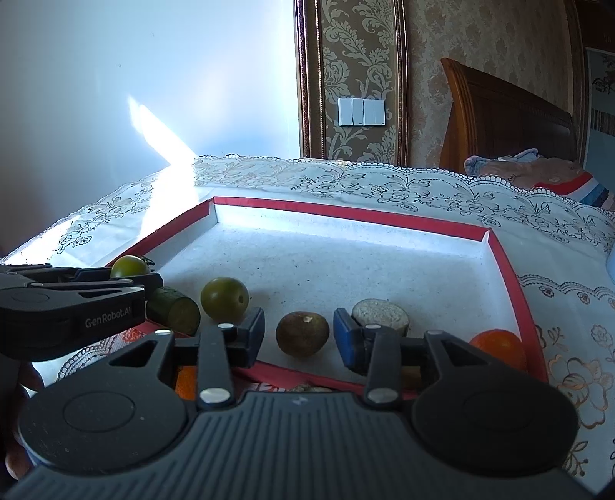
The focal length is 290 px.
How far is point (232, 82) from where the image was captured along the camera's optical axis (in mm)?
740

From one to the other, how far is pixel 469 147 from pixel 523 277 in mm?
943

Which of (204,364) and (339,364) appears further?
(339,364)

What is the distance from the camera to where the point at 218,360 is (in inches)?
2.85

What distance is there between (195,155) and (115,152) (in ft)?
0.87

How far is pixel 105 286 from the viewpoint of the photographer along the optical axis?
12.7 centimetres

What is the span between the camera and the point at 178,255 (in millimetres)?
284

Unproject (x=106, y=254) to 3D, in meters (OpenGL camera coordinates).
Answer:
(-0.236, -0.012, -0.293)

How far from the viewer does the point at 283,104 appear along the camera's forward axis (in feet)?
2.60

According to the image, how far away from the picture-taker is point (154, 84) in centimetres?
67.3

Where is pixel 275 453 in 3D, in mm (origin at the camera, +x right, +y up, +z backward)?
(-4, -37, -40)

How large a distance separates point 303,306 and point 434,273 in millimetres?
121

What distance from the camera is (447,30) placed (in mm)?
832

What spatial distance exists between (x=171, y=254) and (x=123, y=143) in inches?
26.78

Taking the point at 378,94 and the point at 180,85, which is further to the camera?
the point at 378,94

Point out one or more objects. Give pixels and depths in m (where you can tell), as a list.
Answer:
- lace tablecloth [384, 185]
- orange fruit [500, 346]: 0.122 m
- red-rimmed tray [346, 215]: 0.287 m
- brown round fruit [303, 334]: 0.138 m

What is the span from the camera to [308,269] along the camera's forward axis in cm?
25.4

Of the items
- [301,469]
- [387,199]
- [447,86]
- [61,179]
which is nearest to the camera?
[301,469]
